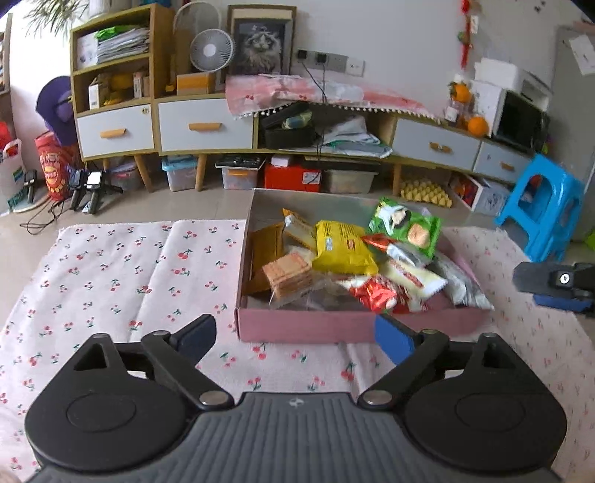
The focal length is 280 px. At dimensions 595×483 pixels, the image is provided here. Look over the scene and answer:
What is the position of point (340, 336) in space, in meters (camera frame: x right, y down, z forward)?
(0.039, 0.072, 0.227)

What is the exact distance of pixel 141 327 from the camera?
22.4 centimetres

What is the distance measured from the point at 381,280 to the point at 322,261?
2.46 inches

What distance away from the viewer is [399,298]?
7.95 inches

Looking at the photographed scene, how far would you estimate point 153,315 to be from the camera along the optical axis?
237 millimetres

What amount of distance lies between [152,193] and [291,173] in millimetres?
608

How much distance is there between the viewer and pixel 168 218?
95.1 cm

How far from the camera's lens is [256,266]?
10.93 inches

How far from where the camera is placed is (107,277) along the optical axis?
265mm

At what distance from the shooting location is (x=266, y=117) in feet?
2.99

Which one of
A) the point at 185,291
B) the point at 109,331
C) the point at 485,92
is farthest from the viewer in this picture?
the point at 485,92

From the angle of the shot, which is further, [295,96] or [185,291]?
[295,96]

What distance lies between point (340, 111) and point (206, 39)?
2.051ft

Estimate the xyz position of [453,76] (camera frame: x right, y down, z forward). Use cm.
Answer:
(81.5, -90.7, 103.9)

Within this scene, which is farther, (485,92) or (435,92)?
(435,92)

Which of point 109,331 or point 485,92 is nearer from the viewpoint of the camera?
point 109,331

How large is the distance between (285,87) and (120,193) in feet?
2.71

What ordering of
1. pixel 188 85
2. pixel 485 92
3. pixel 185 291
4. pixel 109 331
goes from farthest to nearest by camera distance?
pixel 485 92, pixel 188 85, pixel 185 291, pixel 109 331

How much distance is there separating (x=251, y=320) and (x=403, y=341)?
13.0 cm

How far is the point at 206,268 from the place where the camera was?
0.29 metres

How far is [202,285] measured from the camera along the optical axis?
0.27 meters

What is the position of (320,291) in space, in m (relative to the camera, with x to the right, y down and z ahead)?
(0.022, 0.034, 0.239)

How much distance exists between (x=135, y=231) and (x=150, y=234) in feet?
0.09
